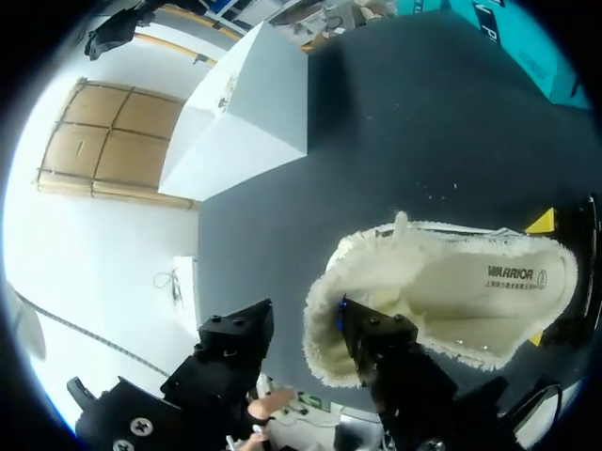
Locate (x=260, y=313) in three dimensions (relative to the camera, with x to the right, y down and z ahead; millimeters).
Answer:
(-24, 41, 92)

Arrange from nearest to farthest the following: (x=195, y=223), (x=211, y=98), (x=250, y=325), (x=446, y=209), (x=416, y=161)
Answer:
1. (x=250, y=325)
2. (x=446, y=209)
3. (x=416, y=161)
4. (x=211, y=98)
5. (x=195, y=223)

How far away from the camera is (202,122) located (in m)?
0.429

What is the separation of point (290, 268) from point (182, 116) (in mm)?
526

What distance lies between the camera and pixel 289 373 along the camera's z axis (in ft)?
0.866

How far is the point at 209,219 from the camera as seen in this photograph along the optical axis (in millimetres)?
462

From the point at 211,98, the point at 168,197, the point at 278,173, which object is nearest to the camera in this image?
the point at 278,173

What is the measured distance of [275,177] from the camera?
32.0 centimetres

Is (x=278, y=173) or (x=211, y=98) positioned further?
(x=211, y=98)

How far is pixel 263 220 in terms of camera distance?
12.91 inches

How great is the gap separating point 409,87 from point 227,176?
1.109 ft

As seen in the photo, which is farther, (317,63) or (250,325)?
(317,63)

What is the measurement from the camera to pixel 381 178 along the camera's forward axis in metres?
0.211

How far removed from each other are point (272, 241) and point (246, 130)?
0.172 m

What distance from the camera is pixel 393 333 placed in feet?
0.229

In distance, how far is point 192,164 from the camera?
28.0cm

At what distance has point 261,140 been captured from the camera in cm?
23.4

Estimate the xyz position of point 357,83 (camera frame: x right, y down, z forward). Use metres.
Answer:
(0.079, -0.231, 0.238)

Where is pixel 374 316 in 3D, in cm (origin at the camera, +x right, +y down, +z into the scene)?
(3.3, 4.1, 8.7)

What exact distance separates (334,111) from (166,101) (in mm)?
1420

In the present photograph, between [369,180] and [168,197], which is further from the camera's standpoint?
[168,197]

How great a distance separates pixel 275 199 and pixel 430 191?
0.227 m

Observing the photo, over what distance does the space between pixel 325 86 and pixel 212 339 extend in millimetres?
368
